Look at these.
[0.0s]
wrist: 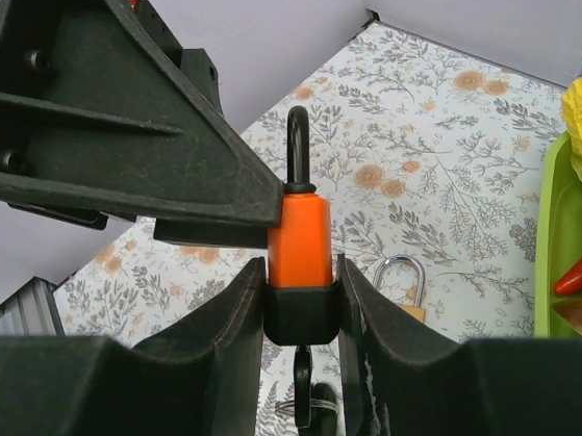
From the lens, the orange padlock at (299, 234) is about 114 mm away.
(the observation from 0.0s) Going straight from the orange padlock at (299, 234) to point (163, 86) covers 58 mm.
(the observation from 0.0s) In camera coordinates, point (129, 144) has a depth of 117 mm.
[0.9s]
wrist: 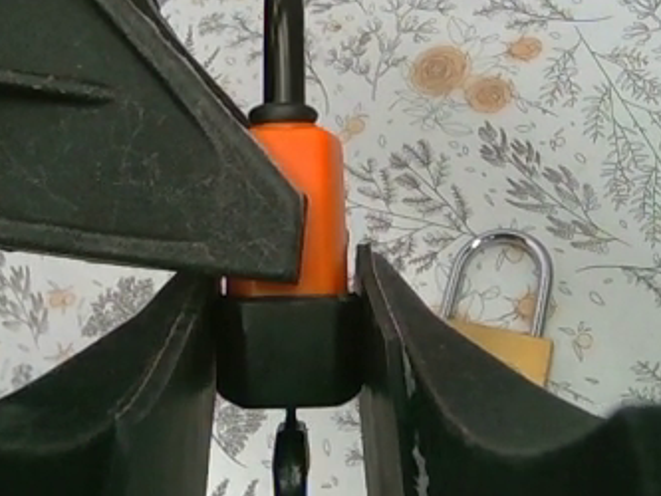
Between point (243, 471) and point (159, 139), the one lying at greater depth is point (243, 471).
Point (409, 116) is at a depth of 499 mm.
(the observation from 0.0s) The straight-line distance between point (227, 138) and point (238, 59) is 603 mm.
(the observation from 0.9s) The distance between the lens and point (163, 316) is 111 mm.
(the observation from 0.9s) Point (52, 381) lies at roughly 87 mm from the camera.
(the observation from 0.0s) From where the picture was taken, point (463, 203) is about 463 mm away.
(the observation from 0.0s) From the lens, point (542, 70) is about 518 mm away.
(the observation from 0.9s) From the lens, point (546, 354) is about 395 mm away.
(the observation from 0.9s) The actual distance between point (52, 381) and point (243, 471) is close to 368 mm.
